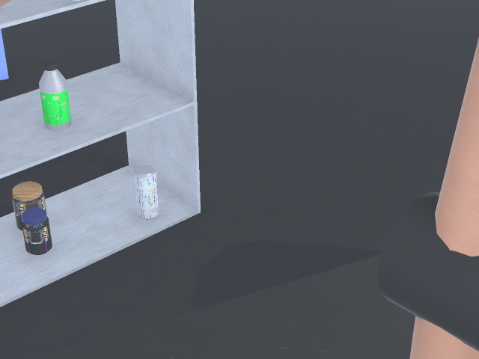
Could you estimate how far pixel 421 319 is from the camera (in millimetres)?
692

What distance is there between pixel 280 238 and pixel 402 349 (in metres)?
1.219

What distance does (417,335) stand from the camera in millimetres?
707

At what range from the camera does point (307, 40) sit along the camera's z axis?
10.500 ft

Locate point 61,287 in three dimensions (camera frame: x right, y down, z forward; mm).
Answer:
(-406, 247, 1952)

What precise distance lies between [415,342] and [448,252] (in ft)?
0.356

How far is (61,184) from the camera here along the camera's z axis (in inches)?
91.86

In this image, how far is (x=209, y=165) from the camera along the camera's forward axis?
2.416 m

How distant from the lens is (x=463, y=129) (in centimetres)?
62.1

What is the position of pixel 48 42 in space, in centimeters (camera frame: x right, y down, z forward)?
(-71.4, -51.3, 319.1)

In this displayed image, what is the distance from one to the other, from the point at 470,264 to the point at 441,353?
93 mm

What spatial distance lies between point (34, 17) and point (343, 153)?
3.595 ft

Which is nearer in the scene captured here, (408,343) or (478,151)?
(478,151)

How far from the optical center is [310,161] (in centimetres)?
243.5

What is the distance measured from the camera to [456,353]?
67.5cm

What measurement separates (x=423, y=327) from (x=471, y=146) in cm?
16.3

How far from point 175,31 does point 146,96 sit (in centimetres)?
17.7

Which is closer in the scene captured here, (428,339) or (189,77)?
(428,339)

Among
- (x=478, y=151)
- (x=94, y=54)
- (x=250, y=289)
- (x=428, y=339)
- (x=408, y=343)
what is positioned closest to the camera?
(x=478, y=151)

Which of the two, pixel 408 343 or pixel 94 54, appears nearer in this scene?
pixel 408 343

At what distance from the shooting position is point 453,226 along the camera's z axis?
638 millimetres

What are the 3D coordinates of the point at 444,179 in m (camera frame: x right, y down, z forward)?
(0.157, 0.000, 0.652)

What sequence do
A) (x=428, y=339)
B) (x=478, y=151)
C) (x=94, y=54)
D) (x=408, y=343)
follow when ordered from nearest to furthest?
(x=478, y=151) → (x=428, y=339) → (x=408, y=343) → (x=94, y=54)
